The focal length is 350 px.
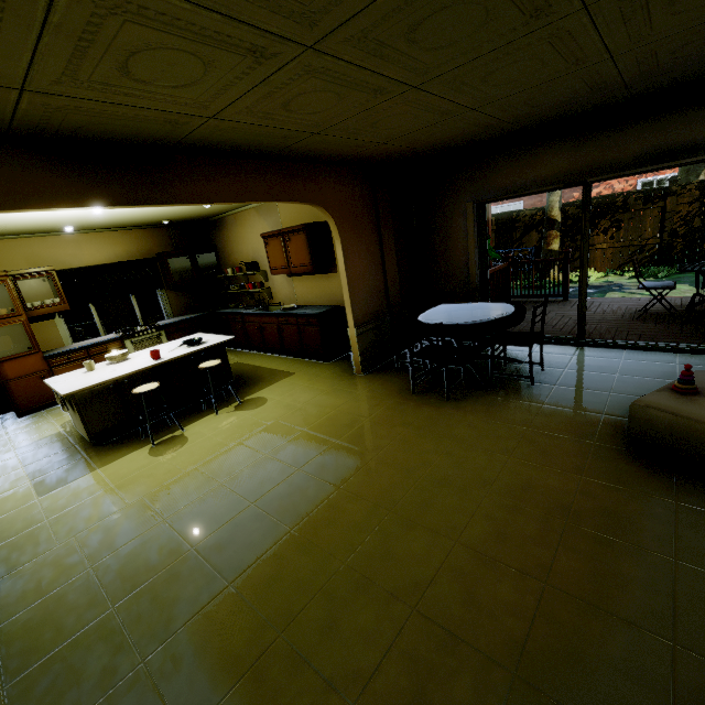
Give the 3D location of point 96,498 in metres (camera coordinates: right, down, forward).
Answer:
(-2.35, 1.34, 3.23)

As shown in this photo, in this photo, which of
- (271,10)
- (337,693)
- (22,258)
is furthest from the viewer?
(22,258)

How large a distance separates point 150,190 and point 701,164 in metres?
16.4

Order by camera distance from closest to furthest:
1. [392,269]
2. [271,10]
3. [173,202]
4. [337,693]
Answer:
[271,10] → [337,693] → [173,202] → [392,269]

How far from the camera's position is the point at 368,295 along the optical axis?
5.12 m

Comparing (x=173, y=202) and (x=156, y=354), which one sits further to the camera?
(x=156, y=354)

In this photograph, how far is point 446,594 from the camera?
1894 mm

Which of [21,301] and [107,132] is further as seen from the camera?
[21,301]

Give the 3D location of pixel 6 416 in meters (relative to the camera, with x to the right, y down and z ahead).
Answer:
(-5.72, 1.06, 5.82)

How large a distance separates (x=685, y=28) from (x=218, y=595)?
4.53 metres

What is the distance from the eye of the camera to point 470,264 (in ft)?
18.0

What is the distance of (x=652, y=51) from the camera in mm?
2492

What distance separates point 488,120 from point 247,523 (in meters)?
4.34

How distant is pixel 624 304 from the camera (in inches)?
254

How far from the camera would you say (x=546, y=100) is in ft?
10.6

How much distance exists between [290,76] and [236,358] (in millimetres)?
5666

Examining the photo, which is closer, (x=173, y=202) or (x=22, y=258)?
(x=173, y=202)

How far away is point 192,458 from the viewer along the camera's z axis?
363 centimetres

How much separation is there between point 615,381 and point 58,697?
493 cm

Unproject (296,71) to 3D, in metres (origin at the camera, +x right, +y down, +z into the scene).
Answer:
(-0.31, -1.57, 1.96)

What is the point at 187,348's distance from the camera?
4.91 m

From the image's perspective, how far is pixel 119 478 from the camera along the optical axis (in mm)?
3490

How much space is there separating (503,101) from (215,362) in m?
4.16
